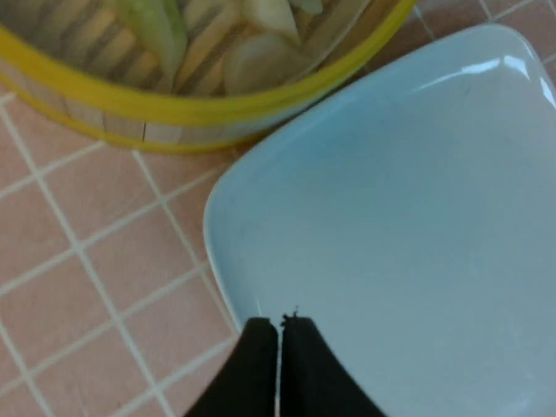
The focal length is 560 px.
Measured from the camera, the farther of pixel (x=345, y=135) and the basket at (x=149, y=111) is pixel (x=345, y=135).
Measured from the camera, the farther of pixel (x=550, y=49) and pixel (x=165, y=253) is pixel (x=550, y=49).
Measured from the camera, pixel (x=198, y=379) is 28 cm away.
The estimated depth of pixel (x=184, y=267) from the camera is 29 cm.
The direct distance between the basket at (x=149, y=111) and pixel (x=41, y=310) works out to 12 cm.
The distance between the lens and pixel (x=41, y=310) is 27 cm.
